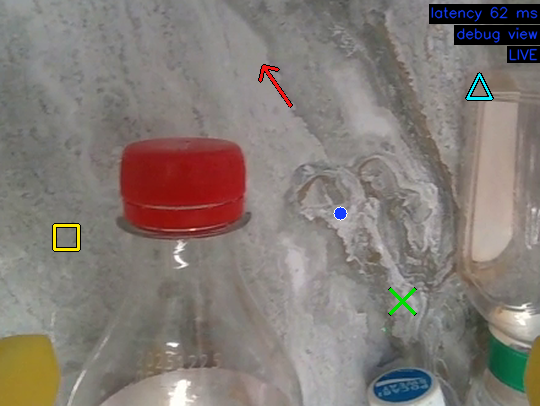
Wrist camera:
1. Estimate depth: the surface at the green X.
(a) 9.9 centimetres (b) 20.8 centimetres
(b)
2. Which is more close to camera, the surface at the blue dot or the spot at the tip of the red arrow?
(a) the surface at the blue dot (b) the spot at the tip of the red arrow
(b)
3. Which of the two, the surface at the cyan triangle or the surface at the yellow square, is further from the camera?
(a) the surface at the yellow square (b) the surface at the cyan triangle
(b)
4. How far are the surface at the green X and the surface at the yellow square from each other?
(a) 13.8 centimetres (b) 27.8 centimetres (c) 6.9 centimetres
(a)
